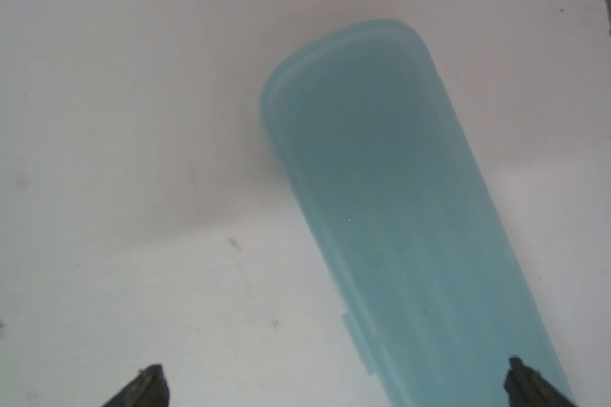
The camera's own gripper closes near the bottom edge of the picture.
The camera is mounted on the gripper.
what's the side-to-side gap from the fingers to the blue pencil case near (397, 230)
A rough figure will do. right: 26 mm
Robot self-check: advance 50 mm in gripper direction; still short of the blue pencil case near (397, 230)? yes
